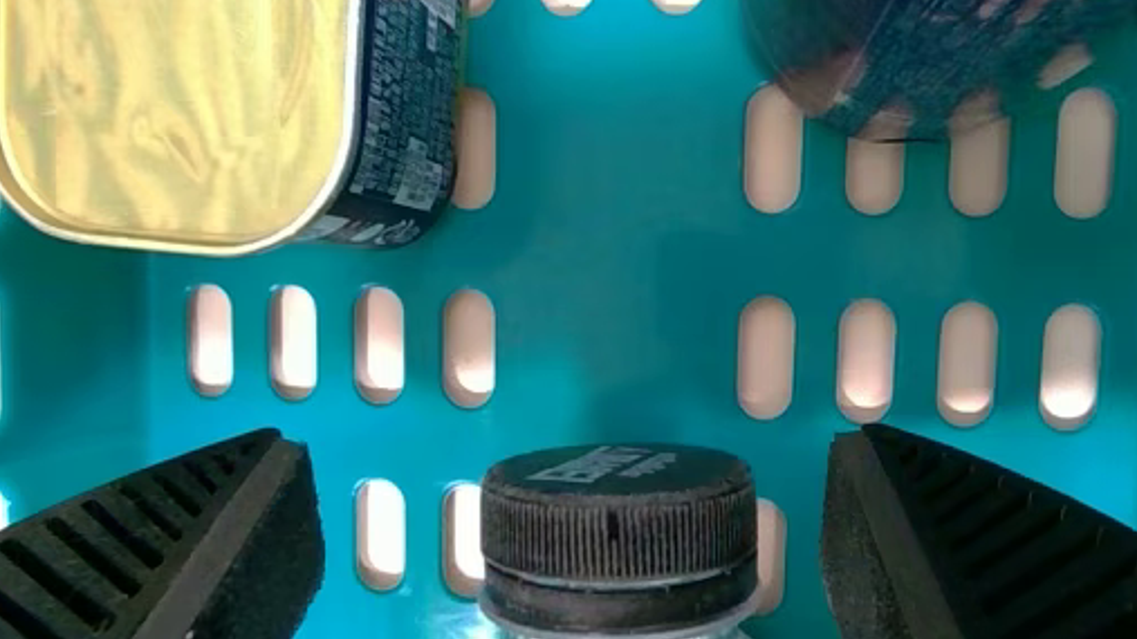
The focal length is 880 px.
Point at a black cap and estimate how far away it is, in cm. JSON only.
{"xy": [613, 534], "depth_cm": 10.9}
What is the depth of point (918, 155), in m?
0.15
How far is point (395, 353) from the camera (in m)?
0.17
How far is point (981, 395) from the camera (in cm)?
15.8
